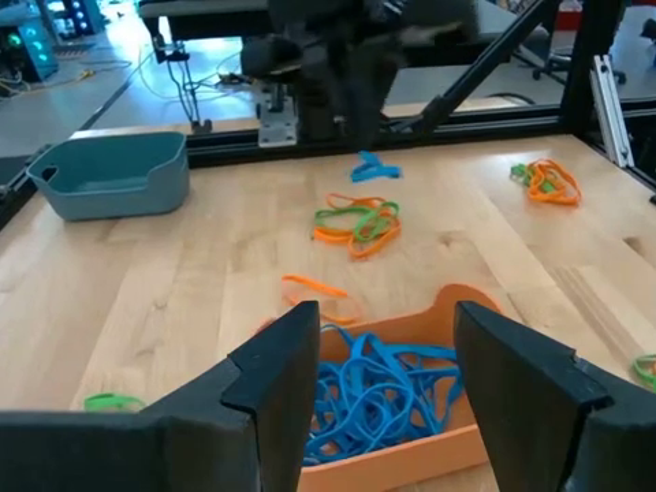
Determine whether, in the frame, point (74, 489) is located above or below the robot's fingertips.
Below.

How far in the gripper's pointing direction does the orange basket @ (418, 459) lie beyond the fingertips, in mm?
Approximately 66 mm.

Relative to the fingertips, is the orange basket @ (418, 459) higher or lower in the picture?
Lower.

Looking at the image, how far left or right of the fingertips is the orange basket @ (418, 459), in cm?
2.2 cm right.

